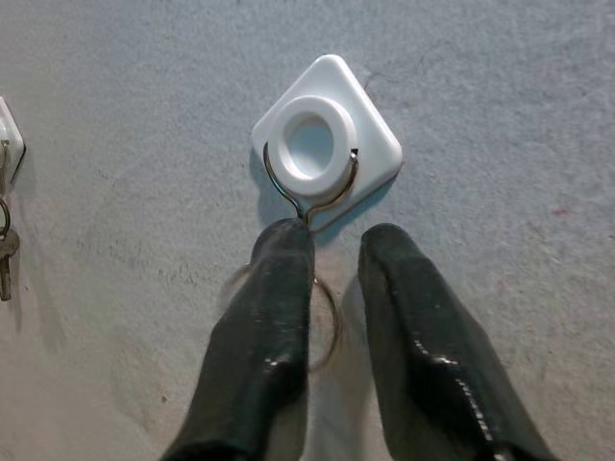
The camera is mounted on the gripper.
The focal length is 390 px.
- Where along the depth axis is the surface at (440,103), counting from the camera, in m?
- Roughly 0.095m from the viewpoint.
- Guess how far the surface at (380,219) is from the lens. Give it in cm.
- About 10.8cm.
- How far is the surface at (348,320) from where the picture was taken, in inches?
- I'd say 4.6in.
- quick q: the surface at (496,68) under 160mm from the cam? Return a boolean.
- true
